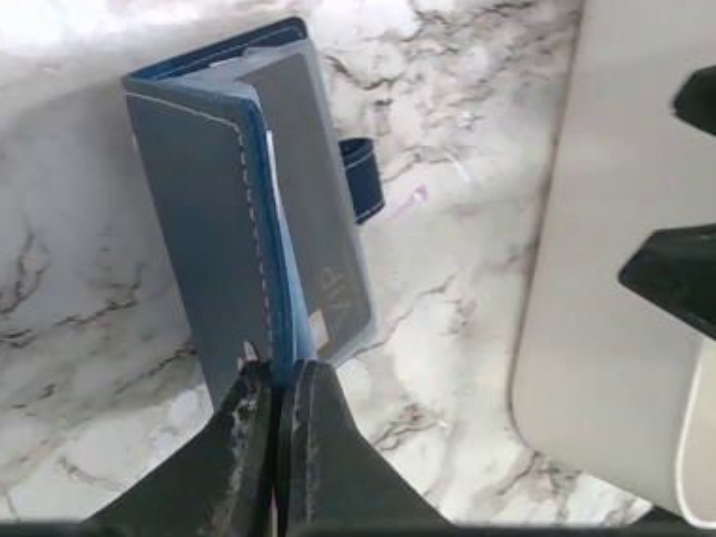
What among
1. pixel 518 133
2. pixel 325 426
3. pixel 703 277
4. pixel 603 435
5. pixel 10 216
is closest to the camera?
pixel 325 426

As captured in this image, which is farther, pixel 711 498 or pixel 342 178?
pixel 711 498

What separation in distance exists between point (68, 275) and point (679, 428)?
0.647 ft

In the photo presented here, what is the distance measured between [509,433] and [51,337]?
0.20 meters

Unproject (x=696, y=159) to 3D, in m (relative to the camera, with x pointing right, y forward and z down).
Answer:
(0.113, 0.277, -0.036)

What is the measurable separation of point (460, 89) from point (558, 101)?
0.175 ft

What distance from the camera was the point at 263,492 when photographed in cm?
8.6

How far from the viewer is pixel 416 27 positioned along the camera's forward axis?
279 mm

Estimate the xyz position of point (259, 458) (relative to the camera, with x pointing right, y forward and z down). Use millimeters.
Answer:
(-12, 97, 23)

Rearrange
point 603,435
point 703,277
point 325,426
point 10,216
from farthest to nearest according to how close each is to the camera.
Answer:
point 603,435
point 10,216
point 703,277
point 325,426

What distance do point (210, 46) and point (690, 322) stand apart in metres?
0.14

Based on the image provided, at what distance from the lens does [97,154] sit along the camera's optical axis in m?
0.22

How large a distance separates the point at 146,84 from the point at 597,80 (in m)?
0.20

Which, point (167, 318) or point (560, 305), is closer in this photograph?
point (167, 318)

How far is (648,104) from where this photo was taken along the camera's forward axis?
29.5cm

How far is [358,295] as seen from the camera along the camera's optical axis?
0.807ft

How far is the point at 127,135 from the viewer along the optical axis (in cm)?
22.3

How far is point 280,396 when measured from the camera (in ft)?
0.41

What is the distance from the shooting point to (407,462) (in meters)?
0.30

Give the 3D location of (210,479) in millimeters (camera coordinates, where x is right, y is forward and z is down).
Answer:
(-16, 89, 23)

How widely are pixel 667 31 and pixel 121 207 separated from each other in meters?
0.20

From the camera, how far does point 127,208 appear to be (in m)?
0.23

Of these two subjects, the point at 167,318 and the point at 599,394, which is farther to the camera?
the point at 599,394
